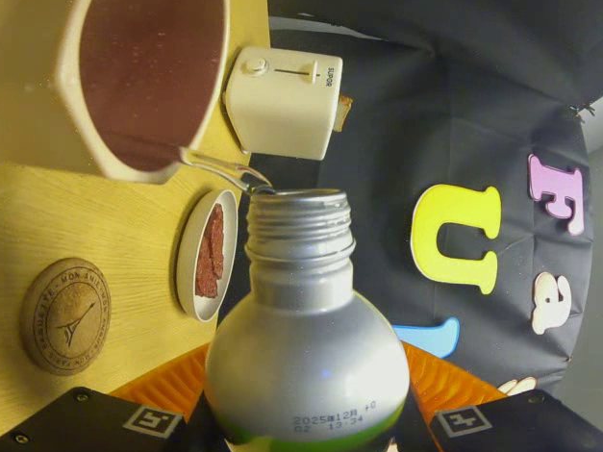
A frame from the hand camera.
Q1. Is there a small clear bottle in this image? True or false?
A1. False.

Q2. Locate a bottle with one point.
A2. <304, 358>

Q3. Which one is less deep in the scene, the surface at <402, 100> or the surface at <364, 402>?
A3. The surface at <364, 402>.

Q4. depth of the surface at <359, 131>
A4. 0.780 m.

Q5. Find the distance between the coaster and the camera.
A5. 0.150 m.

